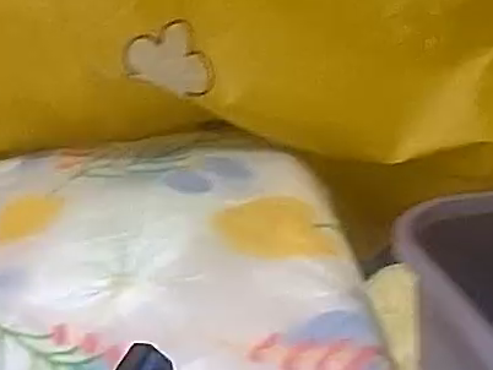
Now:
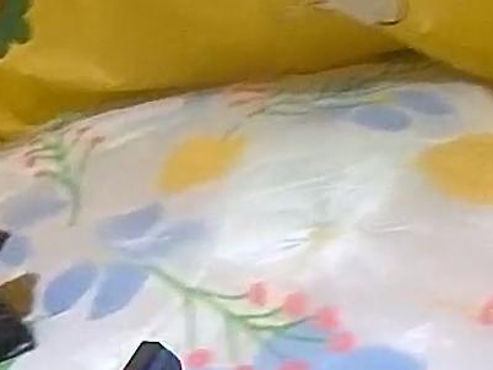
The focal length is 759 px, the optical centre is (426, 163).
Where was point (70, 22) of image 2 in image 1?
out of view
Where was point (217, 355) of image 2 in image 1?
out of view
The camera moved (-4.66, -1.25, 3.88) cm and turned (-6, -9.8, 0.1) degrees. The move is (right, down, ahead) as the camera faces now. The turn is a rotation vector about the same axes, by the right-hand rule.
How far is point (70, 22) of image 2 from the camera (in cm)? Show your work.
In image 1: out of view, so can't triangulate
Depth ≈ 51.9 cm
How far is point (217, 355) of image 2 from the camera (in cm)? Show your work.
In image 1: out of view, so can't triangulate
Depth ≈ 32.1 cm
